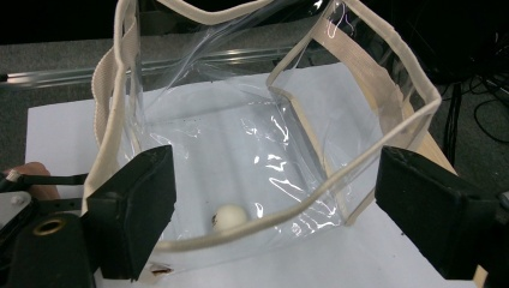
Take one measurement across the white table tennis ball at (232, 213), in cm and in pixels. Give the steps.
Actual size ~ 4.1 cm
Endpoints: (212, 221), (244, 210)
Apparent size = sqrt((244 - 212)**2 + (221 - 210)**2) = 34 px
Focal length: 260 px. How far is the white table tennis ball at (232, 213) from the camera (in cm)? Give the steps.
Distance = focal length * actual size / apparent size = 260 * 4.1 / 34 = 31.4 cm
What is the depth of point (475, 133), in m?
1.25
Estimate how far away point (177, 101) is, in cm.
39.1
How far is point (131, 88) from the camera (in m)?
0.27
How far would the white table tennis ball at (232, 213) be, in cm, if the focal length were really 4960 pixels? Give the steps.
Distance = focal length * actual size / apparent size = 4960 * 4.1 / 34 = 598.1 cm
